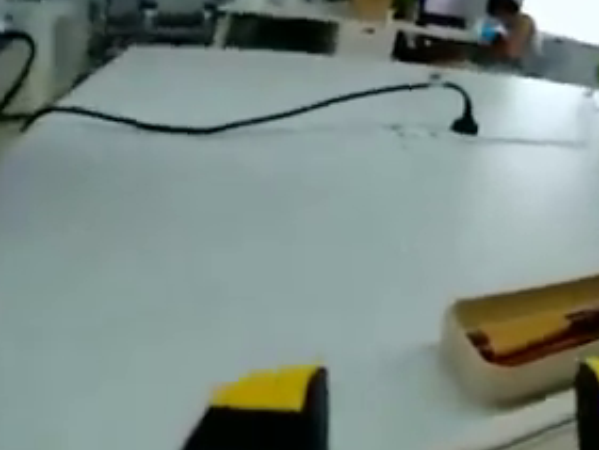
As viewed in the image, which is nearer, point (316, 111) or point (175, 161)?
point (175, 161)

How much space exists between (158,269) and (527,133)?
531 mm

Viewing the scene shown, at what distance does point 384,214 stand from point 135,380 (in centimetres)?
21.5

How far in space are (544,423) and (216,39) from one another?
10.215ft

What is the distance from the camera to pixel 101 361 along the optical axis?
7.23 inches

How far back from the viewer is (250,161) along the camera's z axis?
39.9 centimetres

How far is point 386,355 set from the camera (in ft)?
0.651

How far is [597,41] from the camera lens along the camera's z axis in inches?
98.69

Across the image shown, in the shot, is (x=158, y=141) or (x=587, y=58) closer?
(x=158, y=141)

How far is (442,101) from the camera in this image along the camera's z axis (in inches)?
27.01

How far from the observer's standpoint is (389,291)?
243 millimetres

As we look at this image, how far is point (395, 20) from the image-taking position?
2.796 m

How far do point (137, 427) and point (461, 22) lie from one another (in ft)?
11.241

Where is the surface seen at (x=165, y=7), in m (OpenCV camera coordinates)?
(-1.551, -2.100, 4.109)

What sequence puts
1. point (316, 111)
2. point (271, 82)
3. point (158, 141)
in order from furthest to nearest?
point (271, 82) > point (316, 111) > point (158, 141)

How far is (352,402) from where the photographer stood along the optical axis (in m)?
0.174

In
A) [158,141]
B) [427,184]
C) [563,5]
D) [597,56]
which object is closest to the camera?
[427,184]

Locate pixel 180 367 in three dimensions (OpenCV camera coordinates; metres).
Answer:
(-0.056, 0.062, 0.187)

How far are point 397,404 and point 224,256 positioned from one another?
135mm

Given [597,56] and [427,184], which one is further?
[597,56]

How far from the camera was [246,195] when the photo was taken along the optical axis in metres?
0.337

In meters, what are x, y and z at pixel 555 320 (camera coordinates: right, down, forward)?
(0.119, 0.050, 0.186)

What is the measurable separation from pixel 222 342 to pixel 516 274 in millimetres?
181
